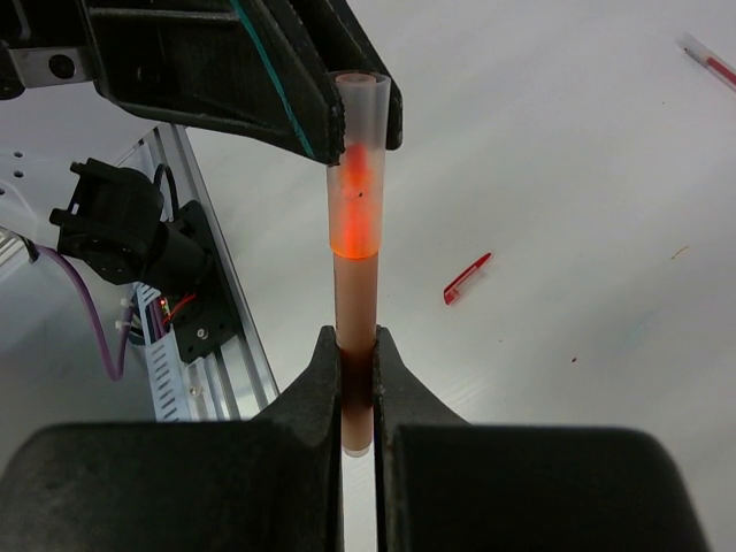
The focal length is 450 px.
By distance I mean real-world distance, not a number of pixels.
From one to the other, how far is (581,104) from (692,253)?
15.4 centimetres

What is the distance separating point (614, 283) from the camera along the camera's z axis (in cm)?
30.1

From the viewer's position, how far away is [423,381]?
0.331 meters

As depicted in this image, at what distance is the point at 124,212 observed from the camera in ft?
1.208

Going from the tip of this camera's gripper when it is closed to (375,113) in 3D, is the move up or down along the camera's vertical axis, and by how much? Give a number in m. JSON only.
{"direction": "up", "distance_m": 0.052}

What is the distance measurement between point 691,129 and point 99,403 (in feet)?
1.947

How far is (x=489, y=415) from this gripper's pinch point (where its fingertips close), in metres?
0.189

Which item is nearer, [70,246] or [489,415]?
[489,415]

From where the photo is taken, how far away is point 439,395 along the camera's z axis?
1.055 ft

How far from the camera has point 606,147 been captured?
0.342 metres

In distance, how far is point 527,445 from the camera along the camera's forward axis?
34 millimetres

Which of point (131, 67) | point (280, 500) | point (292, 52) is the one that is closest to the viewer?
point (280, 500)

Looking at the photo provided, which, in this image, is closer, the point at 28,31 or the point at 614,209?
the point at 28,31

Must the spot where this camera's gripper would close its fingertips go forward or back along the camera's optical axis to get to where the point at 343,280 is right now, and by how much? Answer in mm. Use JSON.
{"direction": "back", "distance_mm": 45}

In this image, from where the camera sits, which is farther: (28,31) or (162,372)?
(162,372)

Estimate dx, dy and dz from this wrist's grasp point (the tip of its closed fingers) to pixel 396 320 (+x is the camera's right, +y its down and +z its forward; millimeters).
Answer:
(26, 14, 212)

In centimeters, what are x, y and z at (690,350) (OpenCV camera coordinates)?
(19.5, 4.4, 26.7)

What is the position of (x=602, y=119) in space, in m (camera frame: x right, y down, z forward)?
(0.187, -0.126, 0.354)

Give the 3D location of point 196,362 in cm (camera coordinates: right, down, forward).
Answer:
(-16.4, 8.2, 43.2)

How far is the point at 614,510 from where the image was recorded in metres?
0.031

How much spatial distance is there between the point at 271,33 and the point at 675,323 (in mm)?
294

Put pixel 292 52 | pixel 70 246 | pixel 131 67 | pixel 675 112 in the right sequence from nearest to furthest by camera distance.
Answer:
pixel 292 52 < pixel 131 67 < pixel 675 112 < pixel 70 246

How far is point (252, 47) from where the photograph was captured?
0.089 m

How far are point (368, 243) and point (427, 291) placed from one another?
0.266m

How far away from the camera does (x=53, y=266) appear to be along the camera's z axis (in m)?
0.633

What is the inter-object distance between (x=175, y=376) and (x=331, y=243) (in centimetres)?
39.6

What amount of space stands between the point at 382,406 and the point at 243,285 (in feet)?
1.271
